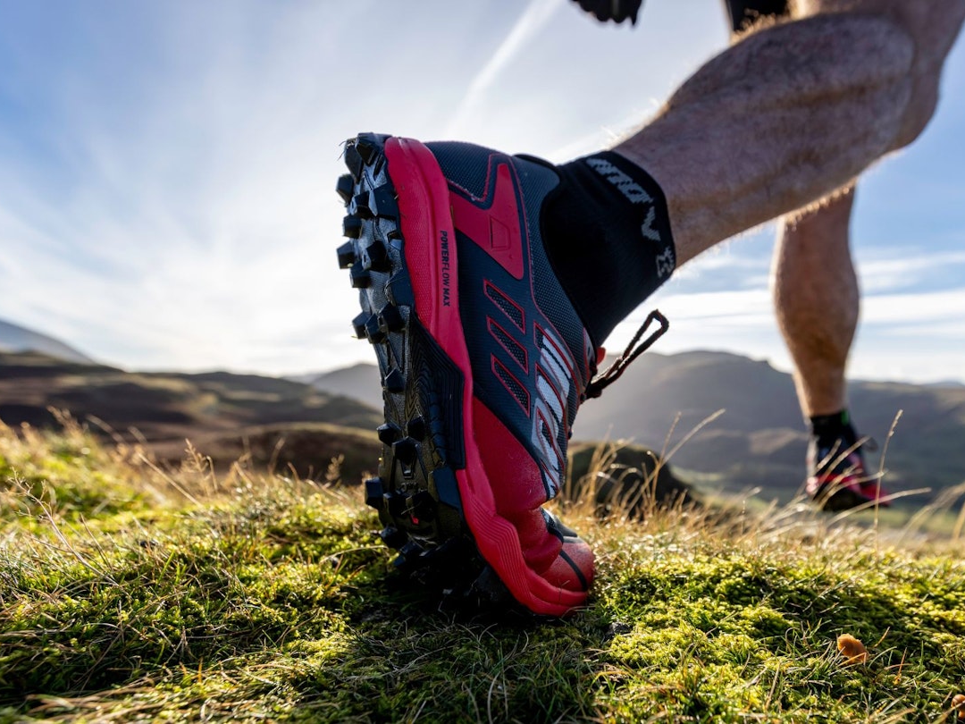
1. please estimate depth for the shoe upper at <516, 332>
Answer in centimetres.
I'd estimate 42.1 centimetres.
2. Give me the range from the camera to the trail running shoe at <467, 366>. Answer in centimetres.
39.6 centimetres from the camera.
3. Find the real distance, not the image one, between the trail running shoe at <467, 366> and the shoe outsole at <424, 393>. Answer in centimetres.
It comes to 2.7 centimetres.
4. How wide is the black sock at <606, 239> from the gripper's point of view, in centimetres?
Best guess: 7.5 centimetres.
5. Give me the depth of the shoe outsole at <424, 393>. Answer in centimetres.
I'd say 38.6 centimetres.
